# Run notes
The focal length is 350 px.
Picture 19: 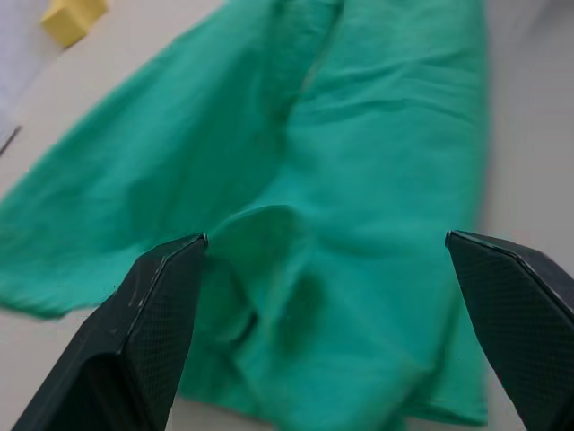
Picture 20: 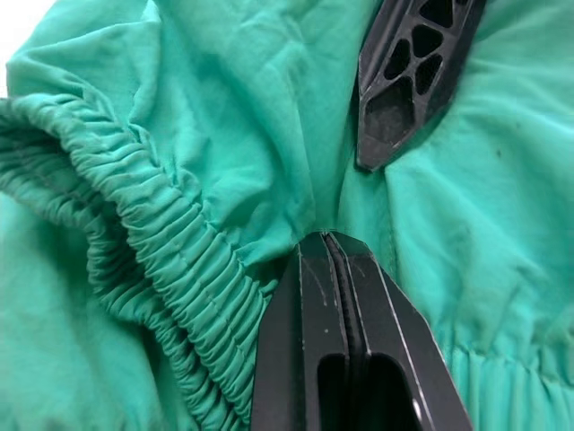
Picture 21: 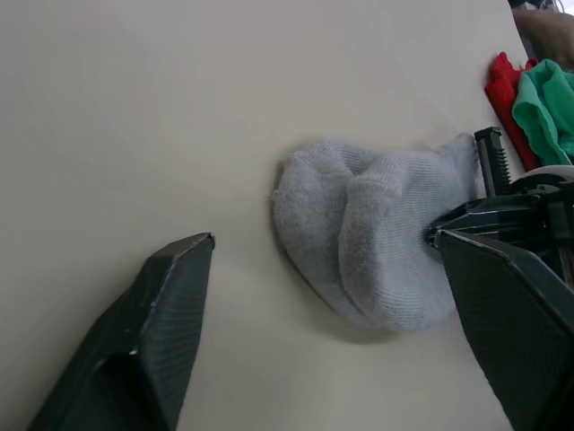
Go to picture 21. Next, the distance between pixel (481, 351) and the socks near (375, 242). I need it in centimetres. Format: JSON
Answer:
{"result_cm": 4.4}
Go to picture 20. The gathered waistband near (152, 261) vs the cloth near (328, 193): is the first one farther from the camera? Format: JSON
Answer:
{"result": false}
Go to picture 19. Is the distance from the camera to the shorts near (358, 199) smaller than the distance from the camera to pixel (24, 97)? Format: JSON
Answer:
{"result": true}
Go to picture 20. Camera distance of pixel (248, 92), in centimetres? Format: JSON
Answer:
{"result_cm": 9.0}
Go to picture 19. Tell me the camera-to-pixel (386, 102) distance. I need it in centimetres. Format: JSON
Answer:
{"result_cm": 19.3}
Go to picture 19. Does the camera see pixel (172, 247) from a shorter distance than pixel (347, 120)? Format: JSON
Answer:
{"result": true}
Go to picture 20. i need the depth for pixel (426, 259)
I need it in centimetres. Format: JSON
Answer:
{"result_cm": 8.6}
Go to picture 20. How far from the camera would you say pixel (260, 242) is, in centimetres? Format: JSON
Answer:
{"result_cm": 8.8}
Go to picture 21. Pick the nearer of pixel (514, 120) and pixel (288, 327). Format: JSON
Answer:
{"result": "pixel (288, 327)"}
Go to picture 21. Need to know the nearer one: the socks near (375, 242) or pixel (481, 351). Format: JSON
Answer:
{"result": "pixel (481, 351)"}
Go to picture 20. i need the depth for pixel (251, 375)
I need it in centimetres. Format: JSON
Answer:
{"result_cm": 7.1}
